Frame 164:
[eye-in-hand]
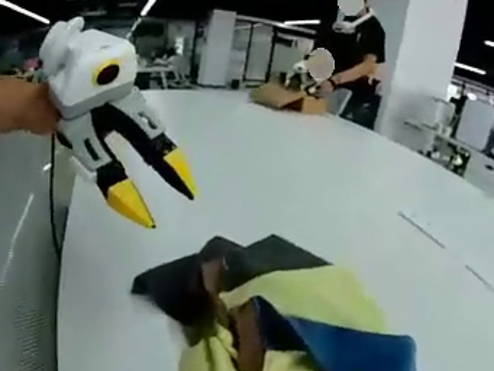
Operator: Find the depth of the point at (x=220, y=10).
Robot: 5.47 m, roughly.
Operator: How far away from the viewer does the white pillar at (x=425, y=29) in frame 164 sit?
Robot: Looks like 2.43 m.
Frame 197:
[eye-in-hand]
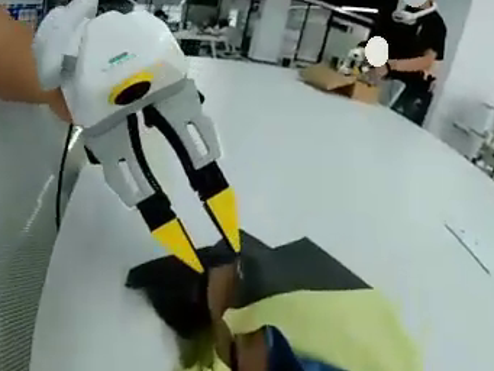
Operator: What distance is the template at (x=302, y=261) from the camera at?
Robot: 0.23 m from the camera.
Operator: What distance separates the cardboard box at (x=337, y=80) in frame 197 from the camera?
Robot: The camera is 1.29 m from the cardboard box at (x=337, y=80) in frame 197.
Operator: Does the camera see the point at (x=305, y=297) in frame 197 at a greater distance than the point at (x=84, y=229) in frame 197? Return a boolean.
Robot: false
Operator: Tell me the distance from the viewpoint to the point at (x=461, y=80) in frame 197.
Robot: Close to 2.24 m.
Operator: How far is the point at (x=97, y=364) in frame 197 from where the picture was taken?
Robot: It's 0.17 m away.
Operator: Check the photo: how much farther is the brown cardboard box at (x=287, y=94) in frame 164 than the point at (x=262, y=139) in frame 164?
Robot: The gap is 0.58 m.
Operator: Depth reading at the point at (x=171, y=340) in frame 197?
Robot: Looks like 0.20 m.
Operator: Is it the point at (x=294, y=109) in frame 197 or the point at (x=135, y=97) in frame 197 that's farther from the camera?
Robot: It would be the point at (x=294, y=109) in frame 197.
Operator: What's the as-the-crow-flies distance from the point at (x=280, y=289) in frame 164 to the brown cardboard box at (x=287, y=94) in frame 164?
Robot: Somewhere around 1.33 m.
